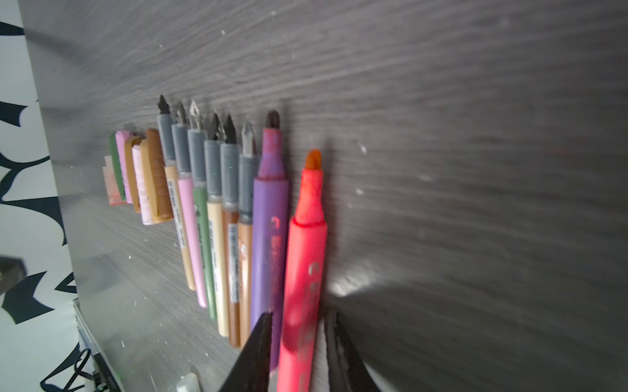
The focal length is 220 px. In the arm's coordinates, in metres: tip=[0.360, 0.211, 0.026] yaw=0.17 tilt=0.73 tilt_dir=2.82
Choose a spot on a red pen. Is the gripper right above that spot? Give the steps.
Red pen: at (308, 226)
Where the gripper would land: (298, 323)
Error right in the image ≈ 0.006 m
Error up in the image ≈ 0.042 m
Image right, in the arm's axes = (cos(yaw), sin(yaw)) = (cos(0.17), sin(0.17)) = (0.986, 0.169)
Image up, in the arm's axes = (-sin(yaw), cos(yaw)) = (-0.169, 0.986)
Move = error right · image right + error up · image up = 0.006 · (0.986, 0.169) + 0.042 · (-0.169, 0.986) = (-0.001, 0.042) m
Target = tip + move = (0.360, 0.211) + (-0.001, 0.042) = (0.359, 0.253) m
Distance to move = √((-0.001)² + 0.042²) = 0.042 m
Lined up (within 0.02 m)? 0.042 ≥ 0.02, so no
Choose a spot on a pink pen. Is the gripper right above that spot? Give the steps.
Pink pen: at (180, 128)
Where the gripper would land: (298, 323)
Error right in the image ≈ -0.086 m
Error up in the image ≈ 0.083 m
Image right, in the arm's axes = (cos(yaw), sin(yaw)) = (cos(0.17), sin(0.17)) = (0.986, 0.169)
Image up, in the arm's axes = (-sin(yaw), cos(yaw)) = (-0.169, 0.986)
Move = error right · image right + error up · image up = -0.086 · (0.986, 0.169) + 0.083 · (-0.169, 0.986) = (-0.099, 0.067) m
Target = tip + move = (0.360, 0.211) + (-0.099, 0.067) = (0.261, 0.278) m
Distance to move = √((-0.099)² + 0.067²) = 0.120 m
Lined up (within 0.02 m)? 0.120 ≥ 0.02, so no
